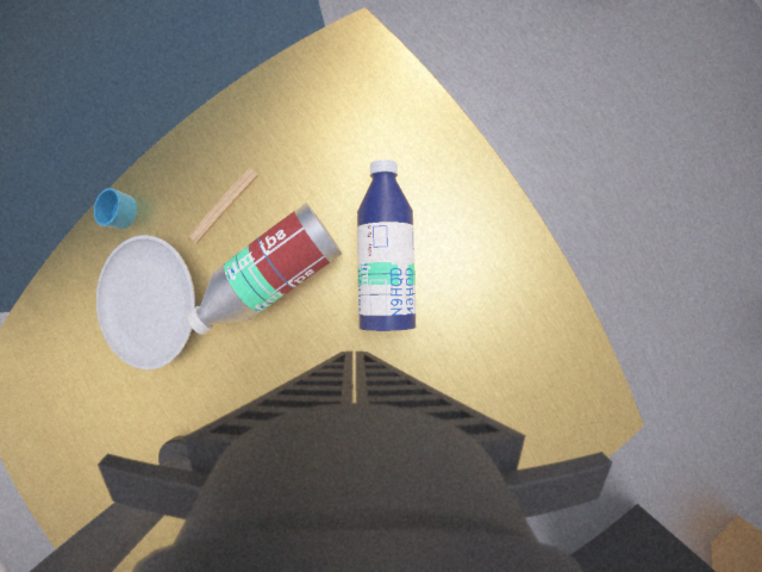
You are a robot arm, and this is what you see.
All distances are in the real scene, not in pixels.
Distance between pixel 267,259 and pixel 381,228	0.114 meters
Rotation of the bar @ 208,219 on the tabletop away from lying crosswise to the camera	45 degrees
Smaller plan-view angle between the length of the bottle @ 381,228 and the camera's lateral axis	89 degrees
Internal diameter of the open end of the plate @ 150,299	0.164 meters
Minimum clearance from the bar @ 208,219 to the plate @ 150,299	0.024 meters
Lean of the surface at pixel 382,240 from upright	84 degrees
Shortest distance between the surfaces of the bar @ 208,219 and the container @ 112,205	0.103 meters
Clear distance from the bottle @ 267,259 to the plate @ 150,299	0.005 meters
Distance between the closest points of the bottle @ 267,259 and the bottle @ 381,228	0.016 meters
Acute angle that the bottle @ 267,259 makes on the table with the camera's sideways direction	34 degrees
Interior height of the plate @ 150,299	0.017 meters
